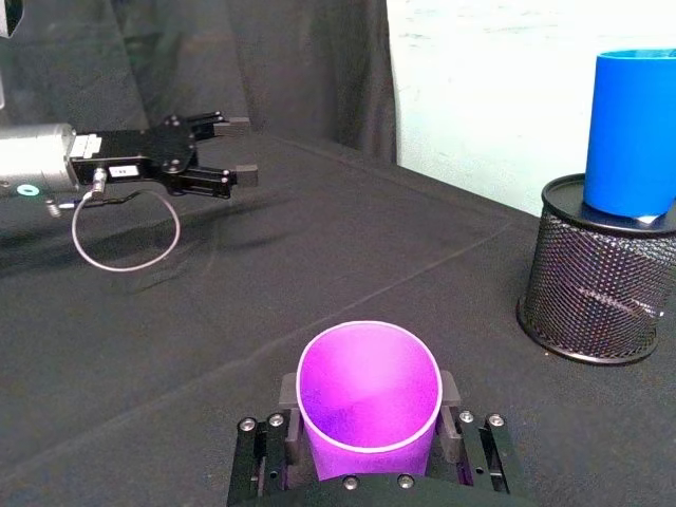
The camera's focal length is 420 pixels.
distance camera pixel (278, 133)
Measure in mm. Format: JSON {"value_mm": 822}
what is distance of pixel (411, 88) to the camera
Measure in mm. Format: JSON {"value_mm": 938}
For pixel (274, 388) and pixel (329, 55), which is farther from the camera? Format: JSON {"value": "pixel (329, 55)"}
